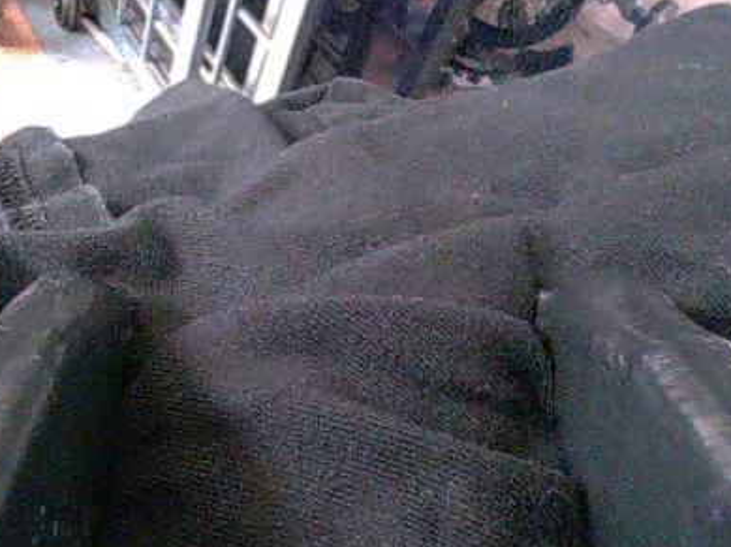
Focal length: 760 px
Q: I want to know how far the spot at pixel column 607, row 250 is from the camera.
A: 11.7 centimeters.
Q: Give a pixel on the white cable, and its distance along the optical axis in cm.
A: No white cable in view, so I can't say.
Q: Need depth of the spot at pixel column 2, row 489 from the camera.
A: 5.9 centimeters.
